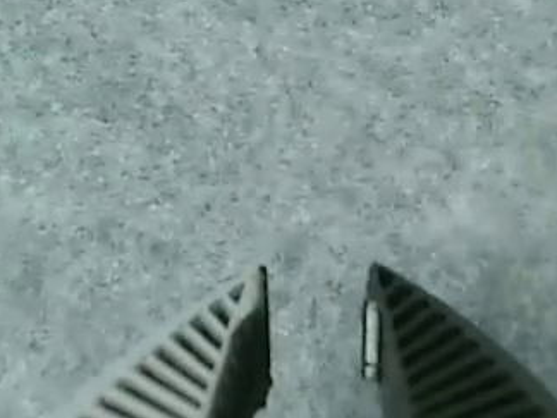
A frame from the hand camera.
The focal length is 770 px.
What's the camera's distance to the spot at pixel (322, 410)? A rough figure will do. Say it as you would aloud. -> Sixteen centimetres
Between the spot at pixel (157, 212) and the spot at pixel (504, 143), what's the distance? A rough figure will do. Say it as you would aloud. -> Eight centimetres
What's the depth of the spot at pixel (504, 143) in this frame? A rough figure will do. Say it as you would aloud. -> Eighteen centimetres
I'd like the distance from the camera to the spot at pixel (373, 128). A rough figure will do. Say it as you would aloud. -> Eighteen centimetres
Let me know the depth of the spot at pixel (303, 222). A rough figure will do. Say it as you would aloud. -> Eighteen centimetres
